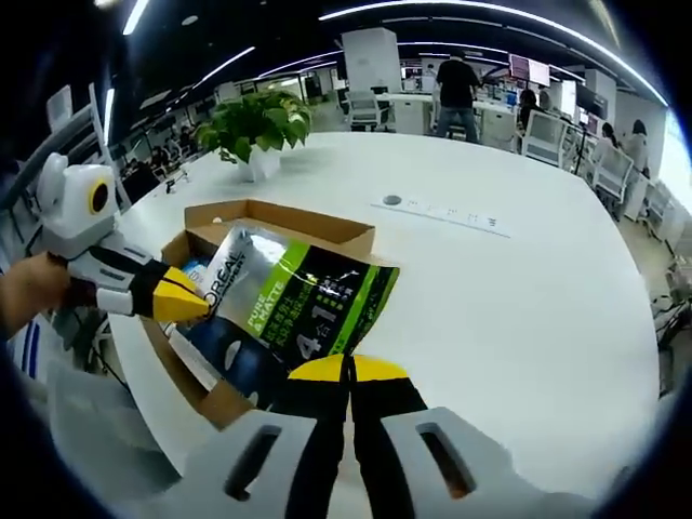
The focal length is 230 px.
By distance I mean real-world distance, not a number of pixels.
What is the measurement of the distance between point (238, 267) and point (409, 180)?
1.570 feet

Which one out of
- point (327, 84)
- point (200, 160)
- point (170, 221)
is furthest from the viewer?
point (327, 84)

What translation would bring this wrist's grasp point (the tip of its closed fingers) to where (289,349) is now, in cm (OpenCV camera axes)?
(-4.9, 0.6, 0.8)

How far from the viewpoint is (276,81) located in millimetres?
4720

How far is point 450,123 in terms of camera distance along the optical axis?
7.086 feet

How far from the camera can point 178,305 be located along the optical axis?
13.3cm

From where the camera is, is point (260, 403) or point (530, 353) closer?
point (260, 403)

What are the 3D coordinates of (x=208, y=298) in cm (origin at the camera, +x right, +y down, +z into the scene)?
(-11.3, 3.6, 16.0)

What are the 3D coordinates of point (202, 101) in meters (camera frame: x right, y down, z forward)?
(-4.036, -4.331, 4.320)

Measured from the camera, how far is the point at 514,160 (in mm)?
606

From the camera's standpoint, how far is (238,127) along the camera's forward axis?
0.506 metres

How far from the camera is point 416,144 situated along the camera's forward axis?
29.38 inches

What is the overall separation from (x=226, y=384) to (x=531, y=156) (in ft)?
8.614

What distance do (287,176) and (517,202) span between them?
2.094ft

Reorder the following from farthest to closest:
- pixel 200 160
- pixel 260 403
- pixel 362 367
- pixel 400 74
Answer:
pixel 400 74, pixel 200 160, pixel 260 403, pixel 362 367

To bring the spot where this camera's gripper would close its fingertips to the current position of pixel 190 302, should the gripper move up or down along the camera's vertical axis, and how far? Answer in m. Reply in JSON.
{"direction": "up", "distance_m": 0.020}

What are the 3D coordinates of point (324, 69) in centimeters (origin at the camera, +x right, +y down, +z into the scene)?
(-56.4, -480.9, 443.2)

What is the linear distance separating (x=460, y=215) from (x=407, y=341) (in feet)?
0.918

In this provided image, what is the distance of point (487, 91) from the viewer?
3.351m

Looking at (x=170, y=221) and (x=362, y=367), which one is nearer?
(x=362, y=367)

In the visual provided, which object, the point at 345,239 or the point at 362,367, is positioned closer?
the point at 362,367

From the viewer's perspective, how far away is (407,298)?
28.4cm

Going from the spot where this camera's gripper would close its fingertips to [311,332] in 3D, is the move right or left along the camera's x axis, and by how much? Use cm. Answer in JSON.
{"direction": "left", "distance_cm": 3.3}

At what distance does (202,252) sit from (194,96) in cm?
702.1

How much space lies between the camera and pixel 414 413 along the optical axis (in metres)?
0.057

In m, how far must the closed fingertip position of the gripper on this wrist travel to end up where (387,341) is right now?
0.128

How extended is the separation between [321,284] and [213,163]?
4.328 ft
